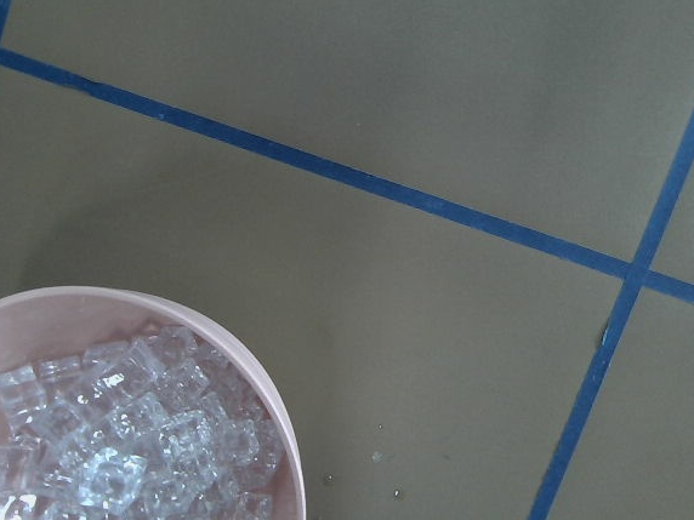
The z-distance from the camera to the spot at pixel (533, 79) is 314 millimetres.
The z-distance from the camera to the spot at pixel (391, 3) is 314 millimetres.
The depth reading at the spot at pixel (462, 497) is 339 millimetres.
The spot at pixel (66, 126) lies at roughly 330 millimetres from the camera.
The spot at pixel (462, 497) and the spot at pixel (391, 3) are 292 millimetres apart.
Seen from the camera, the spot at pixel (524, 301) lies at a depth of 326 millimetres.
